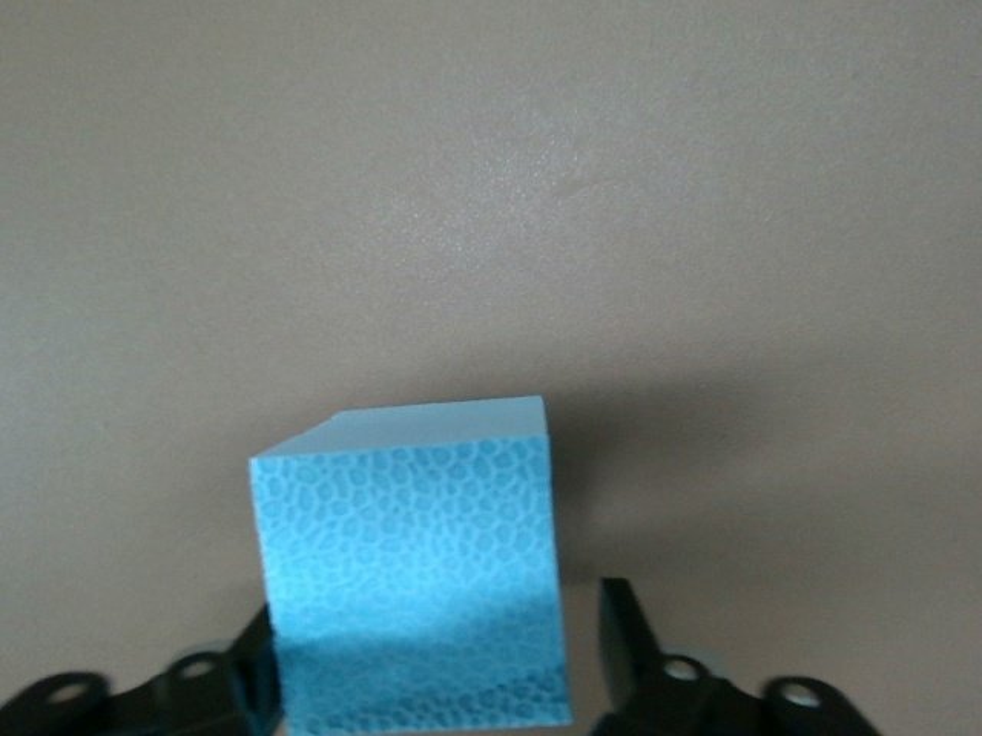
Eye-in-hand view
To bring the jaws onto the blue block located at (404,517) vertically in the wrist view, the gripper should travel four centimetres up.
